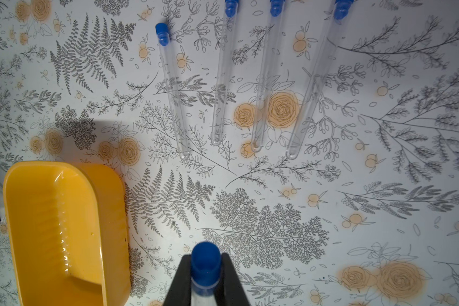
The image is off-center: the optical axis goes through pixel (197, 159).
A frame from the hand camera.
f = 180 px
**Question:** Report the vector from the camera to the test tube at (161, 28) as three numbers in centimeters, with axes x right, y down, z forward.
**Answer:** (-5.0, -15.1, 22.2)

